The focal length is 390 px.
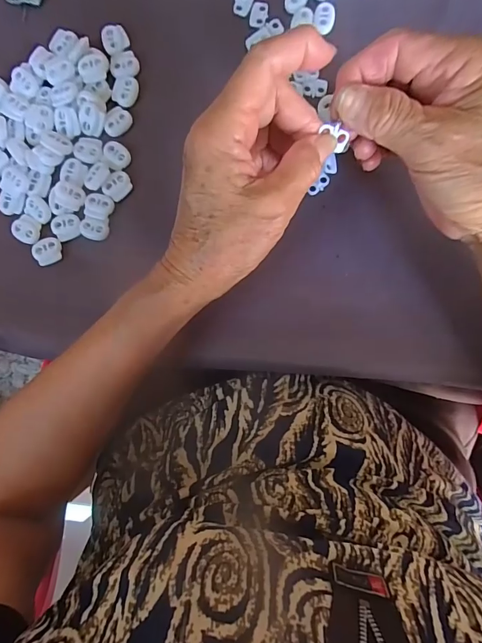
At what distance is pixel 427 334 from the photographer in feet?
0.969

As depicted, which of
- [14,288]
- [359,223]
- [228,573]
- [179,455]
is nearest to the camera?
[228,573]

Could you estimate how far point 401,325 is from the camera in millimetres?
300

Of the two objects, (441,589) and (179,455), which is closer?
(441,589)

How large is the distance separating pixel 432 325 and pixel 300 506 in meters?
0.164

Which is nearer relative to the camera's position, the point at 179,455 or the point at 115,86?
the point at 179,455

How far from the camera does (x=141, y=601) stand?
15.6cm

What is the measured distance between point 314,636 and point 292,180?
8.08 inches

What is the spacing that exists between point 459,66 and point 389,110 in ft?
0.109

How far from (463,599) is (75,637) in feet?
0.584

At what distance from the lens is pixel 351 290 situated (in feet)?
1.008

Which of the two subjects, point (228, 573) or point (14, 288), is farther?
point (14, 288)

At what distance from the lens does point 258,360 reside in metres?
0.313

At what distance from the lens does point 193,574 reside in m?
0.164

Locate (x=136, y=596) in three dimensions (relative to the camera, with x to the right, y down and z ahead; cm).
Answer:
(-4.6, 12.0, 15.9)

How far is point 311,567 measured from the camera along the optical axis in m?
0.177

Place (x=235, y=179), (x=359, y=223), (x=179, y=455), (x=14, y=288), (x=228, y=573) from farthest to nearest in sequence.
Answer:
(x=14, y=288)
(x=359, y=223)
(x=179, y=455)
(x=235, y=179)
(x=228, y=573)

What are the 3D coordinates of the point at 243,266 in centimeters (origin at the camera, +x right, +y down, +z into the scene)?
(0.1, -2.9, 22.2)

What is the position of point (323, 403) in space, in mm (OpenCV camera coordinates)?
(60, 62, 291)

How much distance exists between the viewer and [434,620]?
166 millimetres

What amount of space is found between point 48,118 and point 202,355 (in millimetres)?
214

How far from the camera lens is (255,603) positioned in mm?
155

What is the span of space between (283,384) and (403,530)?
0.128m
